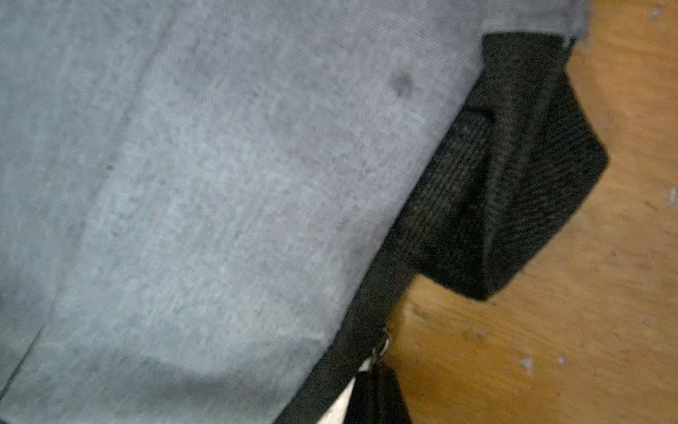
From the viewpoint of this shot, is pixel x=220, y=159 under 0.2 metres away? True or false? true
distance from pixel x=111, y=85 to pixel x=220, y=159? Looks like 0.034 metres.
What's the depth to pixel x=111, y=85? It's roughly 0.084 metres from the lens.
